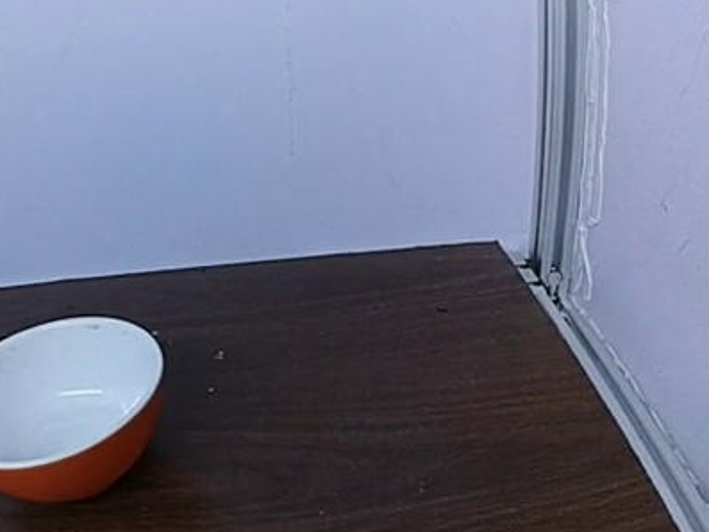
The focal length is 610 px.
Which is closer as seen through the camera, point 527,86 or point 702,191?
point 702,191

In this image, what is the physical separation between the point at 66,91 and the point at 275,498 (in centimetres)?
34.6

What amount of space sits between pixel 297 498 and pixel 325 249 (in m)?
0.263

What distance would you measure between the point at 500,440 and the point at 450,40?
11.67 inches

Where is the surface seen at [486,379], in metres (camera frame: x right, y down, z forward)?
(0.077, 0.065, 0.340)

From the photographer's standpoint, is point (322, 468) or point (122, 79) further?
point (122, 79)

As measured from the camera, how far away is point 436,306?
41.4 centimetres

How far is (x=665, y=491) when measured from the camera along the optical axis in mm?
257

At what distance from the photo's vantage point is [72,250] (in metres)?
0.474

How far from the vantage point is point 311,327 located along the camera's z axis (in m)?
0.398

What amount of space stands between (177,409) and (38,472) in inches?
4.62

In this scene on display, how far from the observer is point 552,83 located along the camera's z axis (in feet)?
1.479

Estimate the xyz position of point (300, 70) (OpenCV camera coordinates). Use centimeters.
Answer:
(-3.8, -14.6, 43.7)

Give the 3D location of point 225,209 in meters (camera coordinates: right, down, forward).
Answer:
(-0.102, -0.045, 0.475)

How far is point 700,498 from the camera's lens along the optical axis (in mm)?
293

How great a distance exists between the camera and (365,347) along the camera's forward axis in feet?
1.227

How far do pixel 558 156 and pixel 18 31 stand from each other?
440mm

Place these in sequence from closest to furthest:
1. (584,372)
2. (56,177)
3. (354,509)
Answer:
(354,509) → (584,372) → (56,177)

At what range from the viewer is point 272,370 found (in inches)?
14.02

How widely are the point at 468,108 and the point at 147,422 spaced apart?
33.9 centimetres

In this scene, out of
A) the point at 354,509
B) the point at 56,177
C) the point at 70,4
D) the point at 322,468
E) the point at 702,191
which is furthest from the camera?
the point at 56,177

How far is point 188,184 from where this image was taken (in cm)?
46.4

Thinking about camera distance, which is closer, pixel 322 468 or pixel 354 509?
pixel 354 509
